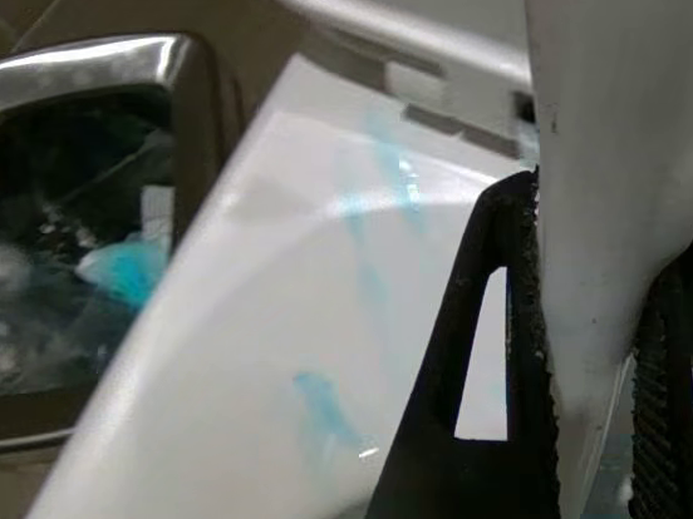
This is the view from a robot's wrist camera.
Q1. What's the distance to the toilet brush near (638, 43) from the camera position? Report lengths in cm.
A1. 6.4

Q2. What is the distance between the camera and the surface at (108, 146)? Report lengths in cm.
A2. 52.3

Q3. Okay, the surface at (568, 340) versus the surface at (426, 114): which one's closer to the camera?
A3. surface at (568, 340)

Q4. Less than 12 cm from the camera: is that where the surface at (264, 278) is? Yes or no?
A4. No.

Q5. Given the surface at (622, 253) and the surface at (330, 266), return the one farther from the camera.
A5. surface at (330, 266)

Q6. Find the distance between the surface at (250, 385) and the camera. Report lengths in cm.
A6. 23.6

